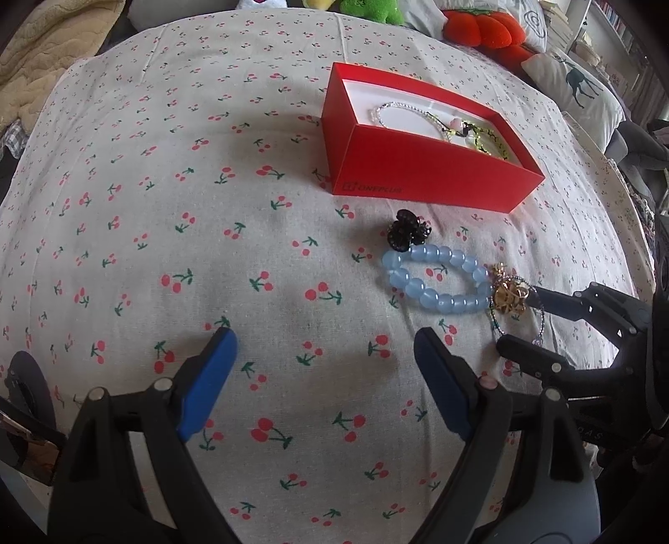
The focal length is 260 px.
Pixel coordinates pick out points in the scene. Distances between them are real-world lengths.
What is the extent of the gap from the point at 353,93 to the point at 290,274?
14.1cm

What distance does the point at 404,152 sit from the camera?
13.1cm

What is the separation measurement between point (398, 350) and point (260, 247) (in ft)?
0.297

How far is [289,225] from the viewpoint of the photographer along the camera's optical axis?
0.472 feet

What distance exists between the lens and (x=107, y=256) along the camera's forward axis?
0.119m

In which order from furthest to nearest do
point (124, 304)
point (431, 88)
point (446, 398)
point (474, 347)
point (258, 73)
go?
point (258, 73) > point (431, 88) > point (474, 347) > point (124, 304) > point (446, 398)

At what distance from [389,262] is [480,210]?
0.111 metres

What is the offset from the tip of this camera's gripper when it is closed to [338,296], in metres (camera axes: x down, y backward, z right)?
(-0.018, -0.002, 0.008)

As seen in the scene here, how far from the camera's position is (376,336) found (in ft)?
0.413

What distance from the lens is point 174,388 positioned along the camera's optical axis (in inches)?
2.55

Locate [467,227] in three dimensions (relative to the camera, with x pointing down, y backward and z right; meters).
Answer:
(-0.027, -0.172, 0.109)

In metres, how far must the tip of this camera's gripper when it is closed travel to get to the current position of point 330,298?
0.017

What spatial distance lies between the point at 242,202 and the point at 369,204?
0.262 ft

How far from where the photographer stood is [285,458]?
0.296 ft

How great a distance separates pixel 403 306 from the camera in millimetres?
136

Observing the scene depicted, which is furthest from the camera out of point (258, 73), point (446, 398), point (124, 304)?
point (258, 73)

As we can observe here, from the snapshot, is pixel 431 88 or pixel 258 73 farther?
pixel 258 73

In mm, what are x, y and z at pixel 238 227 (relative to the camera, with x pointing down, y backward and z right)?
(-20, -138, -47)

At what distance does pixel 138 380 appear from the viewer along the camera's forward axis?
9.6cm

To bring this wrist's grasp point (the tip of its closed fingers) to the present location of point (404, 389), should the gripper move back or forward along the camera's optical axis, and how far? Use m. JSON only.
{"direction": "back", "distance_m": 0.018}

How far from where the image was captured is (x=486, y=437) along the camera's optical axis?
4.6 cm

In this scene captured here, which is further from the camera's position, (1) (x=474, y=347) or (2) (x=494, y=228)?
(2) (x=494, y=228)

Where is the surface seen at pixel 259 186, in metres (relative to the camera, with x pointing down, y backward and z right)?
(-0.047, -0.151, -0.040)

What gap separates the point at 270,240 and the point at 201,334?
6.2cm

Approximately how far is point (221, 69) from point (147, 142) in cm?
13.7

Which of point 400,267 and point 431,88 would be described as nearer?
point 400,267

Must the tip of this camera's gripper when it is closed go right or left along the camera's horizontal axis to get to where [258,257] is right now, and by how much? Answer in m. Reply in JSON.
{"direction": "left", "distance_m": 0.034}
